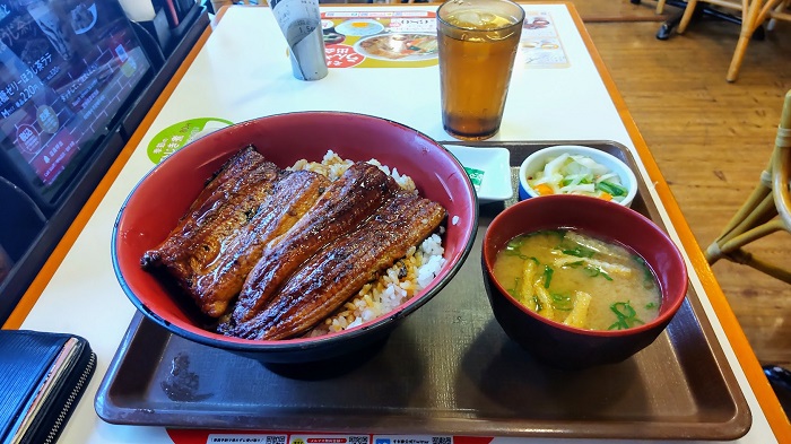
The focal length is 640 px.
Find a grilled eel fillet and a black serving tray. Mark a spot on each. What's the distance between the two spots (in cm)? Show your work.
Grilled eel fillet: pixel (344, 268), depth ≈ 34.5 cm
Black serving tray: pixel (443, 376), depth ≈ 34.3 cm
Gap across the image ≈ 7.9 cm
Depth gap = 34.5 - 34.3 = 0.2 cm
Straight-line distance = √(gap across the image² + depth gap²) = √(7.9² + 0.2²) = 7.9 cm
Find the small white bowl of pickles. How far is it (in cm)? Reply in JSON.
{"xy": [576, 174], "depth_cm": 45.3}
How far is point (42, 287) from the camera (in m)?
0.40
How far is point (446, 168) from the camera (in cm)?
37.5
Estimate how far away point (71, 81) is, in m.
0.49
